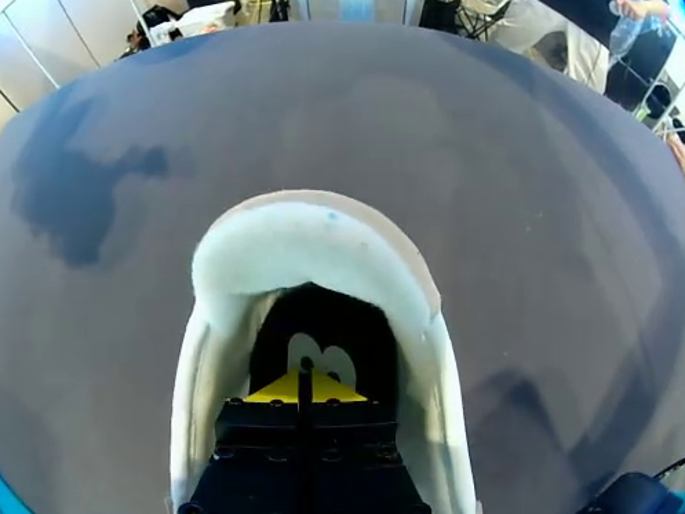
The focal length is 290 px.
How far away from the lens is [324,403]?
0.254 ft

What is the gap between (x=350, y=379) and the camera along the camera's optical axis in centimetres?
10.8

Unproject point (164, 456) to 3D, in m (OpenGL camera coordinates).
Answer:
(-0.105, -0.125, -0.123)

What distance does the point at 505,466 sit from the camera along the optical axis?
0.415ft

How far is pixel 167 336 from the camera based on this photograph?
152 mm

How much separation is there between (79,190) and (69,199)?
0.01 metres

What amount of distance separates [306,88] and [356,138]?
0.08 meters

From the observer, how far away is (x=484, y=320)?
0.526 feet

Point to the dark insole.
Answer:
[343,332]

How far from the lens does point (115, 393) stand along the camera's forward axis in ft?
0.44

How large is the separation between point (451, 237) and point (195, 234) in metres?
0.17

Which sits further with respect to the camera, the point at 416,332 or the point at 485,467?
the point at 485,467

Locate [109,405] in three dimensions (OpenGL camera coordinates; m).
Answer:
(-0.154, -0.103, -0.131)

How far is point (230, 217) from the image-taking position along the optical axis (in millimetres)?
47

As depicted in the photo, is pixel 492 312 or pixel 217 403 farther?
pixel 492 312

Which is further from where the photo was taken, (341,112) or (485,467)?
(341,112)

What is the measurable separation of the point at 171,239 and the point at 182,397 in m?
0.14

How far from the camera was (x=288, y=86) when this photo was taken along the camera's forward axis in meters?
0.23
